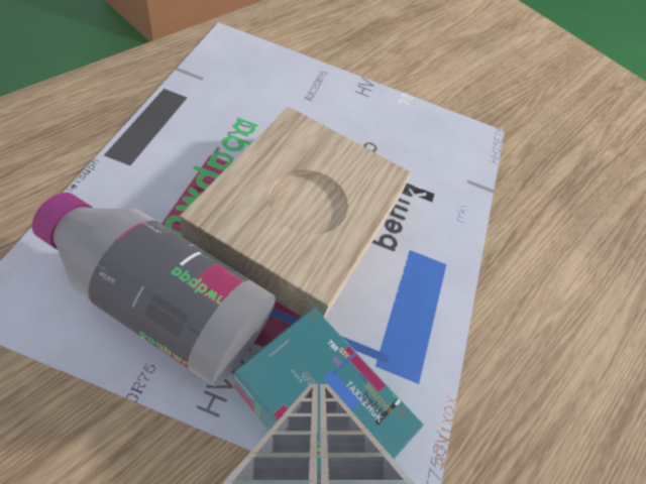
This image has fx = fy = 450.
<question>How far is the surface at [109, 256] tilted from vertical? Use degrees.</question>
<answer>68 deg</answer>
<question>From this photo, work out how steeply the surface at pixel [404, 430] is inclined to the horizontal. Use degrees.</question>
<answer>0 deg</answer>
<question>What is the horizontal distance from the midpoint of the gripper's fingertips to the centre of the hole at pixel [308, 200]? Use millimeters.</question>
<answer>130 mm</answer>
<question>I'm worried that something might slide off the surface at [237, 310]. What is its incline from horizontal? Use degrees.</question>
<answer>4 deg</answer>
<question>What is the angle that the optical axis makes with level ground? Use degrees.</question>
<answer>57 deg</answer>
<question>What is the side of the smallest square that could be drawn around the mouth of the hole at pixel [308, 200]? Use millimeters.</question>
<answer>50 mm</answer>
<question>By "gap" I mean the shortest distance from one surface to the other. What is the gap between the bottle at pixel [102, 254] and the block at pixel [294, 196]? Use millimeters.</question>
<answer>10 mm</answer>
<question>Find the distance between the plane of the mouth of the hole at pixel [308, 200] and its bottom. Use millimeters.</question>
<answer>5 mm</answer>
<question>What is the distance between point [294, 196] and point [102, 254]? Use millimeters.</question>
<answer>118 mm</answer>
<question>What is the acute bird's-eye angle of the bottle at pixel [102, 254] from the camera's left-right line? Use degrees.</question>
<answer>31 deg</answer>
